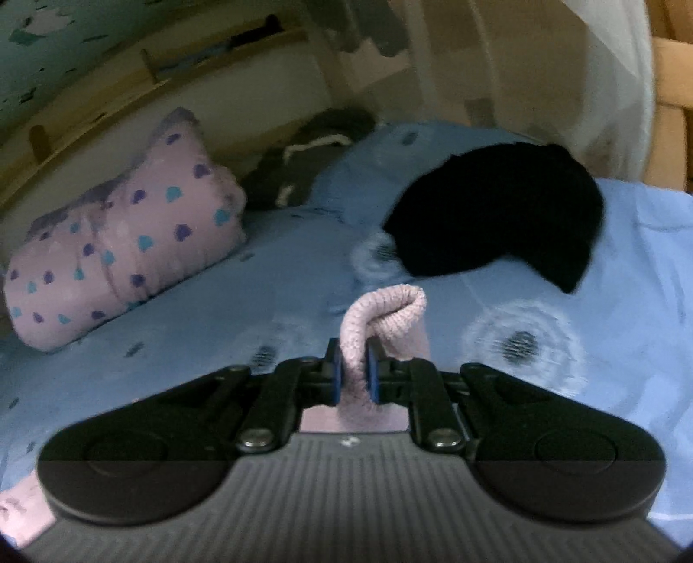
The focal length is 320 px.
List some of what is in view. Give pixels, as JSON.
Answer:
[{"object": "sleeve cuff", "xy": [380, 321]}, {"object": "white cord", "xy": [334, 138]}]

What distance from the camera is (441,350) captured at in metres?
0.309

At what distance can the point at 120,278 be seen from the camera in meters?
0.672

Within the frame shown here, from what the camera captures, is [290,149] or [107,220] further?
[290,149]

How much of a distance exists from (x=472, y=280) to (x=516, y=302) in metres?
0.073

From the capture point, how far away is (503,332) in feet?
0.960

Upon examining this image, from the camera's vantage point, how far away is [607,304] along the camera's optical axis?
0.838 feet

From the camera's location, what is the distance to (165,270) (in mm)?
723

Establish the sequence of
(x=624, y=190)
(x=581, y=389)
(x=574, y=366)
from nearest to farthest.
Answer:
(x=581, y=389)
(x=574, y=366)
(x=624, y=190)

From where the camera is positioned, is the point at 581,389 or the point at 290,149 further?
the point at 290,149

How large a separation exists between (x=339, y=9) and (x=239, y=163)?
0.733 m

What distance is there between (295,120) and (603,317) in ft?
4.275

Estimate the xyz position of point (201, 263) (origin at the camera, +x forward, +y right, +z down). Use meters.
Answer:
(0.775, -0.392, -0.004)

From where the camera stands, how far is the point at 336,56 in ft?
3.353

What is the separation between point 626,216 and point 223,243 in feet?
2.717

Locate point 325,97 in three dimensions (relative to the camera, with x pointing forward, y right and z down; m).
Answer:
(1.253, -0.113, -0.722)

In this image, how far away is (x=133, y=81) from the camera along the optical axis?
900mm

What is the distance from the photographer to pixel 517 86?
0.432m
